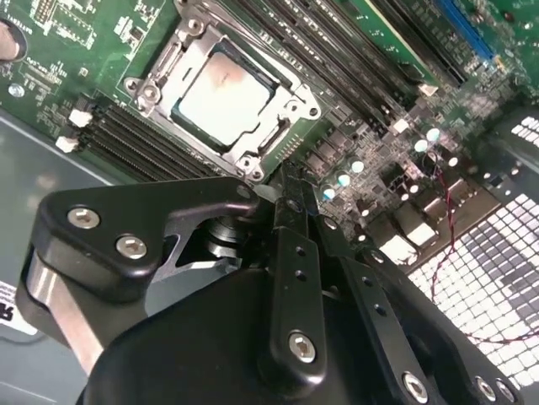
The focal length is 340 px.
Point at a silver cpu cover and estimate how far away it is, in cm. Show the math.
Position in the image: (210, 83)
Edges: (165, 46), (275, 146)
Size in pixels = sqrt((275 - 165)^2 + (146 - 46)^2) = 149 px
Actual size: about 8.3 cm
Depth = focal length * actual size / size in pixels = 340 * 8.3 / 149 = 18.9 cm
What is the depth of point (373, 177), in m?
0.229
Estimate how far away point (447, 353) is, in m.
0.085
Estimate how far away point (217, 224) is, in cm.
10.6
